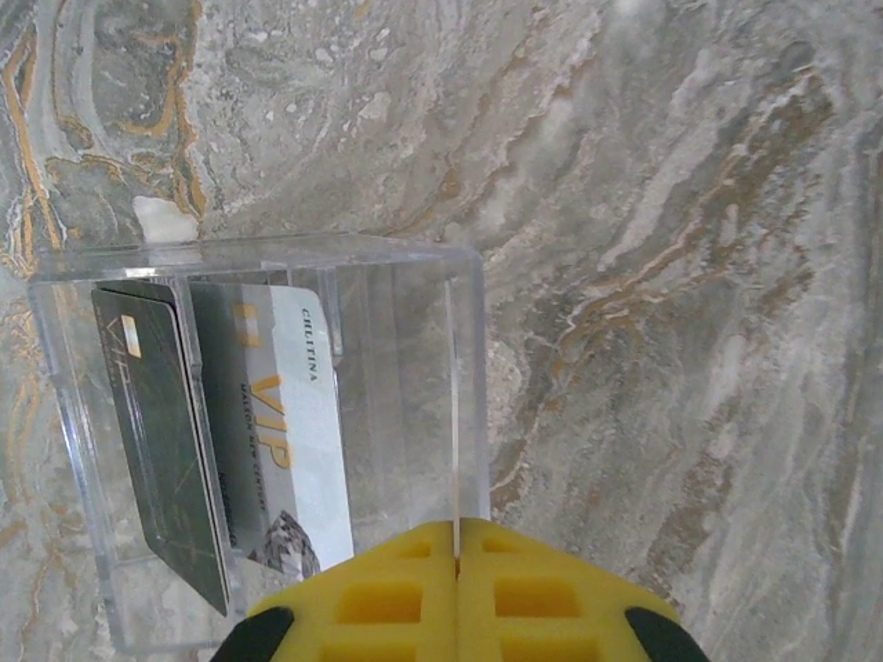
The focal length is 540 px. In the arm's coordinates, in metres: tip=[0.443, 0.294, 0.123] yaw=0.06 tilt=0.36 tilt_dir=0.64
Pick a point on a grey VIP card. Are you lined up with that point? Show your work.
Grey VIP card: pixel (135, 324)
Going straight down, the gripper lands at: (360, 368)
Error right in the image ~ -0.060 m
Error up in the image ~ 0.028 m
Image right, in the arm's axes = (cos(yaw), sin(yaw)) = (cos(0.06), sin(0.06)) = (0.998, 0.060)
Image up, in the arm's axes = (-sin(yaw), cos(yaw)) = (-0.060, 0.998)
Move = error right * image right + error up * image up = -0.060 * (0.998, 0.060) + 0.028 * (-0.060, 0.998) = (-0.062, 0.024) m
New position = tip + move = (0.443, 0.294) + (-0.062, 0.024) = (0.381, 0.318) m
Length of the move = sqrt((-0.062)**2 + 0.024**2) = 0.066 m
Lined up (within 0.02 m)? 0.066 >= 0.02, so no
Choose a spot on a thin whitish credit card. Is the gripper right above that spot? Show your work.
Thin whitish credit card: pixel (258, 393)
Going straight down, the gripper lands at: (360, 368)
Error right in the image ~ -0.031 m
Error up in the image ~ 0.012 m (as if seen from straight overhead; perspective puts the point's pixel below the landing spot)
Image right, in the arm's axes = (cos(yaw), sin(yaw)) = (cos(0.06), sin(0.06)) = (0.998, 0.060)
Image up, in the arm's axes = (-sin(yaw), cos(yaw)) = (-0.060, 0.998)
Move = error right * image right + error up * image up = -0.031 * (0.998, 0.060) + 0.012 * (-0.060, 0.998) = (-0.032, 0.010) m
New position = tip + move = (0.443, 0.294) + (-0.032, 0.010) = (0.411, 0.304) m
Length of the move = sqrt((-0.032)**2 + 0.010**2) = 0.034 m
Lined up (within 0.02 m)? 0.034 >= 0.02, so no
